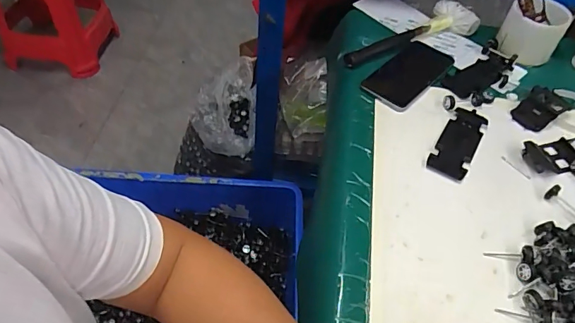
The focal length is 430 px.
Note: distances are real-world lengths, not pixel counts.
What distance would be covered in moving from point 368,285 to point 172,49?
1.696m

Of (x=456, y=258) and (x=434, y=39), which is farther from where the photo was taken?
(x=434, y=39)

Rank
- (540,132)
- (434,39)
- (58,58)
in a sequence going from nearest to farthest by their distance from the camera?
1. (540,132)
2. (434,39)
3. (58,58)

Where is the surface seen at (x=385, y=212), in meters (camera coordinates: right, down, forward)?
(0.110, 0.058, 0.488)

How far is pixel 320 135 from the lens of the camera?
1.016m

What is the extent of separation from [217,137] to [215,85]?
220 mm

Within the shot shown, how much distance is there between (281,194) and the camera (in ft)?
3.477

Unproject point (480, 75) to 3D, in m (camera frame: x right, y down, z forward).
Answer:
(0.295, -0.131, 0.661)

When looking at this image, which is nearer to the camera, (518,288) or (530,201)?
(518,288)

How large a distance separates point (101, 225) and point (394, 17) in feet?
2.061

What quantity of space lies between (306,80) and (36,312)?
2.463ft

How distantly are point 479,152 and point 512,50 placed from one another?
0.235m

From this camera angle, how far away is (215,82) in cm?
135.0

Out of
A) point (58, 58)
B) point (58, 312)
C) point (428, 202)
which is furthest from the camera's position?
point (58, 58)

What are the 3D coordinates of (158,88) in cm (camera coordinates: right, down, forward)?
(-52.1, -29.6, 175.1)

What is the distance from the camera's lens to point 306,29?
2.984ft

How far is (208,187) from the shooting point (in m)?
1.071

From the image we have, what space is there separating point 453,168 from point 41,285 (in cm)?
45.2

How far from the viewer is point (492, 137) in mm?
572

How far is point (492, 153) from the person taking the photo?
555mm

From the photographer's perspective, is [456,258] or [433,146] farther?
[433,146]

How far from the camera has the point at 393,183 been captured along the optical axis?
1.684 ft

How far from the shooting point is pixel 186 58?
187.6cm
